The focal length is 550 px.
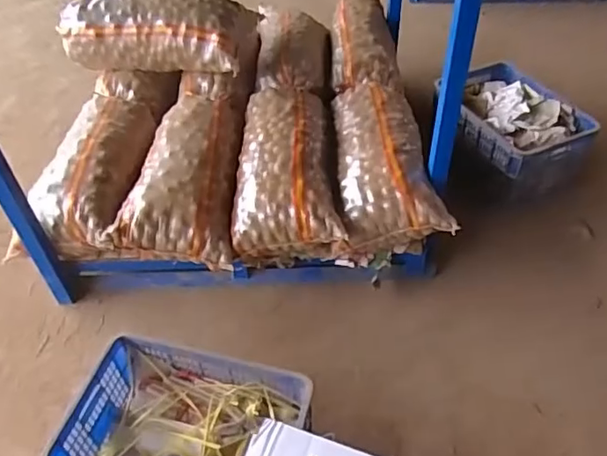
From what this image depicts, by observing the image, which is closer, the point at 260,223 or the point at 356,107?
the point at 260,223

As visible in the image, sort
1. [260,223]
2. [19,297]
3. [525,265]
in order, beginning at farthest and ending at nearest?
1. [525,265]
2. [19,297]
3. [260,223]

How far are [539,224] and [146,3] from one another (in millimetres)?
1636

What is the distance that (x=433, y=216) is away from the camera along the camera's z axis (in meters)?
1.57

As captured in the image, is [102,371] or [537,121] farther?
[537,121]

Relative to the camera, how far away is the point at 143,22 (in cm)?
193.4

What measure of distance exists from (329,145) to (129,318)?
0.88m

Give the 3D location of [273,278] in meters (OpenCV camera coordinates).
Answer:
(-0.103, 0.172, 1.864)

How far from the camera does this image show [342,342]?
66.09 inches

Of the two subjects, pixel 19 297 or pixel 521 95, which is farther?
pixel 521 95

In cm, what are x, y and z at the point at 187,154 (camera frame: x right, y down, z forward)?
(-36.5, -23.2, 172.5)

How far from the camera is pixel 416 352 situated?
1.64 metres

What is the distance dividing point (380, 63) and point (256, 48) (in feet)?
1.80

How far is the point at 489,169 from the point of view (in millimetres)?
2107

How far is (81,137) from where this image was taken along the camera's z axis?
1.80 meters

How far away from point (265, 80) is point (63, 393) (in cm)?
127.0

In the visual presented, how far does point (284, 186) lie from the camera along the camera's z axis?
1.63 metres

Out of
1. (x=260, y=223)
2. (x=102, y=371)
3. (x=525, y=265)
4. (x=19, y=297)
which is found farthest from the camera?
(x=525, y=265)

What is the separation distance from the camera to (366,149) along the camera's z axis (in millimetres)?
1716

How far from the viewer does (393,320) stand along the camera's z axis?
1710 millimetres

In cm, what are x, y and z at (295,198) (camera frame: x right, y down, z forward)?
(-2.5, -8.6, 160.6)

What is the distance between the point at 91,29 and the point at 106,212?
74.8cm

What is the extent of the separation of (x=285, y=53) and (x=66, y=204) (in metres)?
0.99
